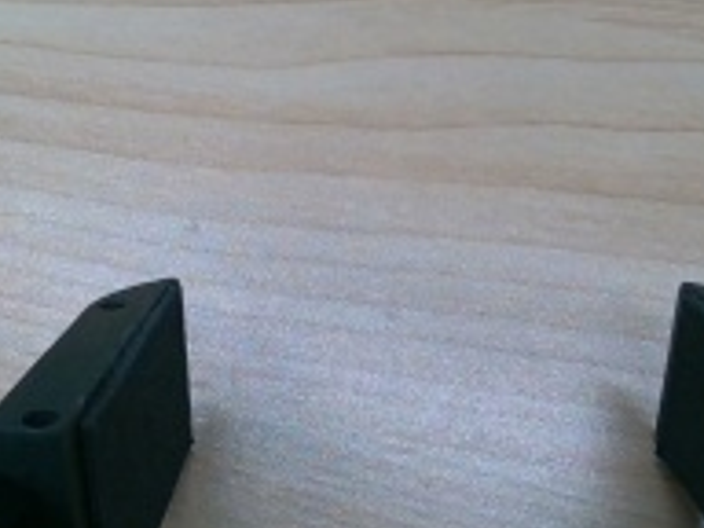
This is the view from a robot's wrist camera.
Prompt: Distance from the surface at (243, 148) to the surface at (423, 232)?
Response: about 0.033 m

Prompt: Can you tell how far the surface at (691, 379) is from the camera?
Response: about 0.084 m

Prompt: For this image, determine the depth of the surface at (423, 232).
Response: about 0.120 m

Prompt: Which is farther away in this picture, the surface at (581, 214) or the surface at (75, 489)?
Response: the surface at (581, 214)

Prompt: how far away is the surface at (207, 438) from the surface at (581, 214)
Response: about 0.065 m

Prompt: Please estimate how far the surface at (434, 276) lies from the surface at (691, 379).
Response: about 0.042 m

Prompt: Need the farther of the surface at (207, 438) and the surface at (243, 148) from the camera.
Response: the surface at (243, 148)

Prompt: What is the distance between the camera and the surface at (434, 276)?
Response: about 0.116 m

